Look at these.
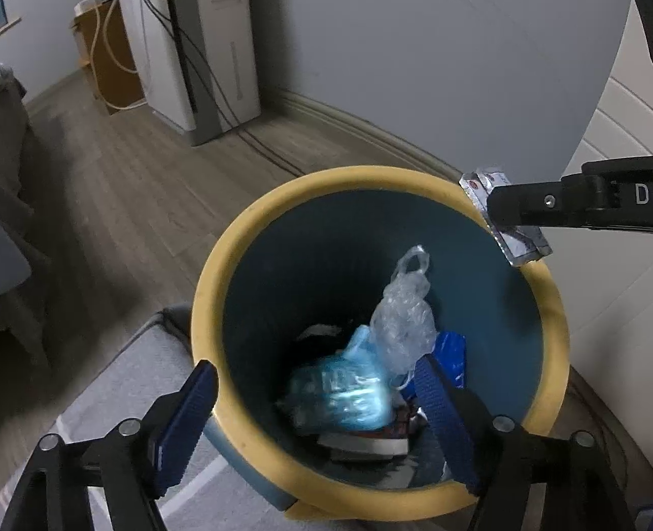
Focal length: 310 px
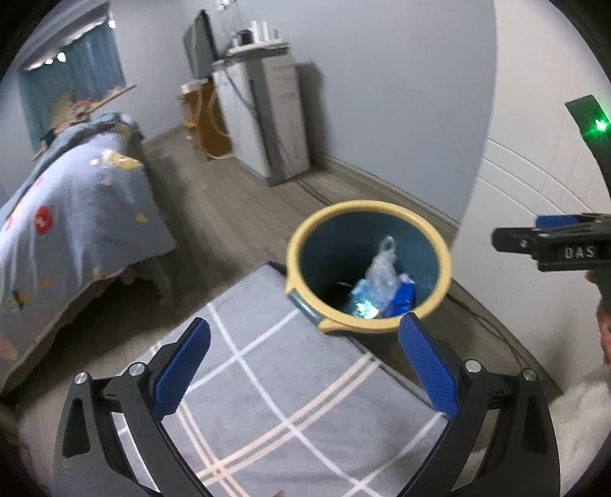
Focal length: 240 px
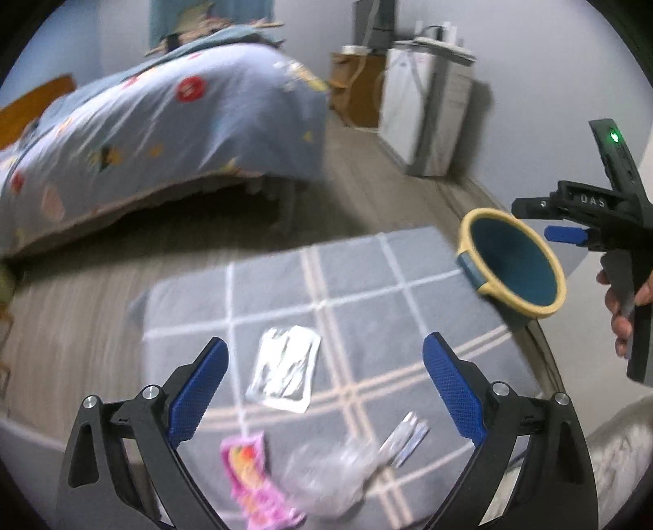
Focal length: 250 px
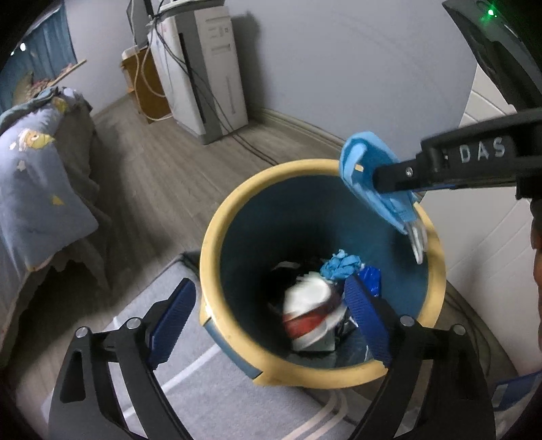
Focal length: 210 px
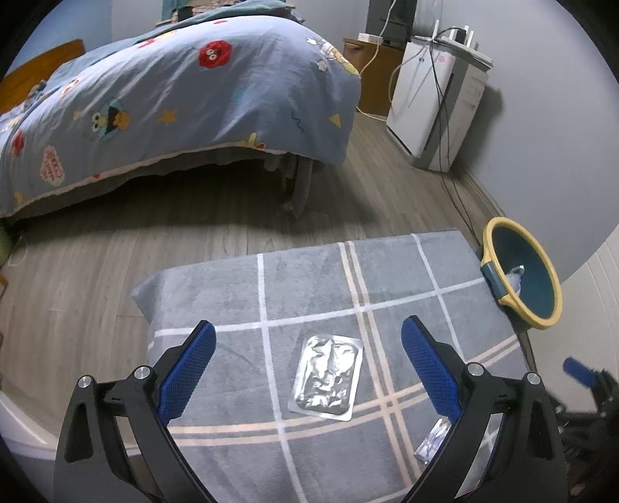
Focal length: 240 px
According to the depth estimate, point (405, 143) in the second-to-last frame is 443 millimetres from the camera.
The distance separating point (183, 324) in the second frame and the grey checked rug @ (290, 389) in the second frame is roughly 209 millimetres.
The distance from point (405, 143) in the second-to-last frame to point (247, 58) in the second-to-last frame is 682 millimetres.
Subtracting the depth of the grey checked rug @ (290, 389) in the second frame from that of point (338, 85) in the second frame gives 447 millimetres.
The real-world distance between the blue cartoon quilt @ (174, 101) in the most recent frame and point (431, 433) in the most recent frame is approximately 763 millimetres.
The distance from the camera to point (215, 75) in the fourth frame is 614 millimetres.
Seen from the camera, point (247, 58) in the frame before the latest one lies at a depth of 650 millimetres.
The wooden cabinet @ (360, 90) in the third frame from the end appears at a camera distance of 1223 millimetres.
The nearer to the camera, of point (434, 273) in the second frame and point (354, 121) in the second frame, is point (434, 273) in the second frame.
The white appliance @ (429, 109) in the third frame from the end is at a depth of 790 millimetres.
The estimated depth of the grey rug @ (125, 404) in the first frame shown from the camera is 169 millimetres.
